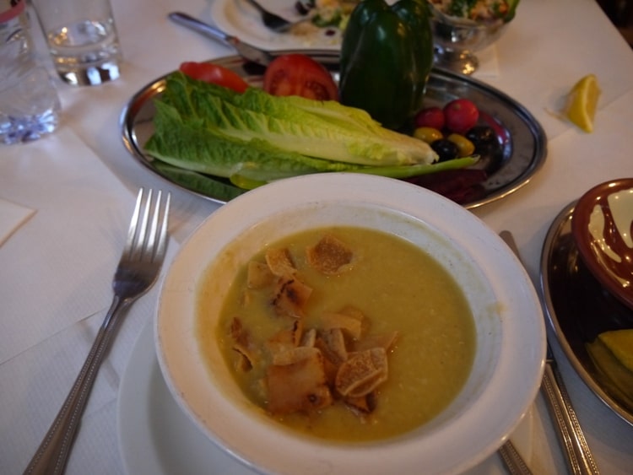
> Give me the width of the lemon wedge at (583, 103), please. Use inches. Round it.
1 inch
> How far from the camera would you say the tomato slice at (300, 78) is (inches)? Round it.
23 inches
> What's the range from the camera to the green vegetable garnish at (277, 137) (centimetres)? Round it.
54 centimetres
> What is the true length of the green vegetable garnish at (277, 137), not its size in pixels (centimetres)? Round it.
24 centimetres
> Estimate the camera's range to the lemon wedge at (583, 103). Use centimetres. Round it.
59 centimetres
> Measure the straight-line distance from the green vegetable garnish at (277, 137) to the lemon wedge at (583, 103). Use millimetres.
254 millimetres
